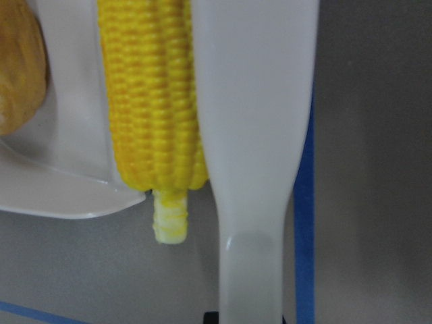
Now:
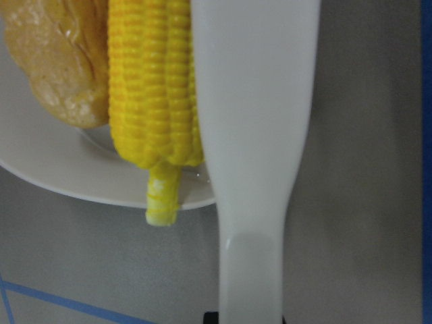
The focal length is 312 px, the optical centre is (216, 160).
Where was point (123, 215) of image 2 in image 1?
[35, 218]
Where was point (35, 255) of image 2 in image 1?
out of view
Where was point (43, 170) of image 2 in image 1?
out of view
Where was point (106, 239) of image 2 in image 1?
[20, 240]
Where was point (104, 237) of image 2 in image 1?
[18, 238]
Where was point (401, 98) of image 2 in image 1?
hidden
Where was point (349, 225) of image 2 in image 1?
hidden
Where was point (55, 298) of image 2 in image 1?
out of view
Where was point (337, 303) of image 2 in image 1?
hidden
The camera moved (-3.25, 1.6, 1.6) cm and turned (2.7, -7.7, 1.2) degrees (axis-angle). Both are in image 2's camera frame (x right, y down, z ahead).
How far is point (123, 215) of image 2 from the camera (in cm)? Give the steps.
Match in image 1: (35, 218)
Lens distortion: small
With the camera's turn undone = (35, 218) rotated by (-2.7, 7.7, -1.2) degrees = (87, 232)
Parallax in x = 87 - 123 = -36 px
Pixels from centre = 87 - 216 = -129 px
Depth = (focal length · move right - pixels from centre · move ahead) / parallax = (312 · (-3.25) - (-129) · 1.6) / (-36) = (-1014 - (-206.4)) / (-36) = -807.6 / (-36) = 22.4 cm
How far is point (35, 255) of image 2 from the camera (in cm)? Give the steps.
Match in image 1: out of view, so can't triangulate
Depth by eye ≈ 29.6 cm
